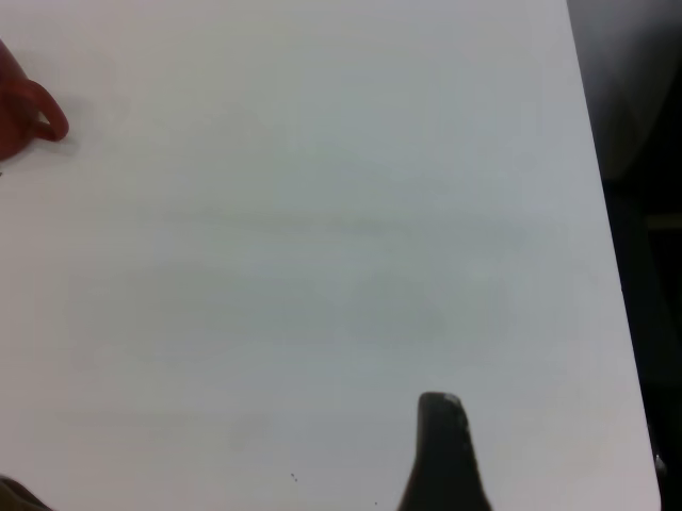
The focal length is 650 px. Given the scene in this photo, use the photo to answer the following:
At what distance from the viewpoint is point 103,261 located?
511mm

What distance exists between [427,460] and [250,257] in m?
0.430

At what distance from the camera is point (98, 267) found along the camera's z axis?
508 millimetres

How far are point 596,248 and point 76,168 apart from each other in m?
0.440

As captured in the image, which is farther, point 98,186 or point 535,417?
point 98,186

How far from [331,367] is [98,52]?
382 millimetres

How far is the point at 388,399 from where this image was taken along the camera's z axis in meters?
0.468

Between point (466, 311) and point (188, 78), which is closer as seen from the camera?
point (466, 311)

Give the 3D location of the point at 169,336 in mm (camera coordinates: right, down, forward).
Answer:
(-123, 57, 484)

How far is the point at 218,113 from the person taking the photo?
59.1cm

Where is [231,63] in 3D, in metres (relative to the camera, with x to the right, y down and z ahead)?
(-0.099, -0.189, 0.622)

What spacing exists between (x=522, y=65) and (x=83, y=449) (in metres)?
0.515

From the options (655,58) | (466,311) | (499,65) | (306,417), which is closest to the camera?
(306,417)

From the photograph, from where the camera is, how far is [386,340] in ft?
1.611

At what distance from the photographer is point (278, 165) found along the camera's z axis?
566mm

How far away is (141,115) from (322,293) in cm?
23.9

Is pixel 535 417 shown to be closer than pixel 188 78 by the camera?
Yes

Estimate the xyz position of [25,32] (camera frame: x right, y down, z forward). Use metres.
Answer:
(-0.298, -0.220, 0.628)

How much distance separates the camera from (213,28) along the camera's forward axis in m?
0.644

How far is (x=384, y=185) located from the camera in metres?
0.561

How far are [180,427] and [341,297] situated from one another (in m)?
0.152

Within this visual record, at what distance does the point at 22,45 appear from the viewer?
0.620 m

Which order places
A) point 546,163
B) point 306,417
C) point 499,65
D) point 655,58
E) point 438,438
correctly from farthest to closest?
point 655,58 → point 499,65 → point 546,163 → point 306,417 → point 438,438
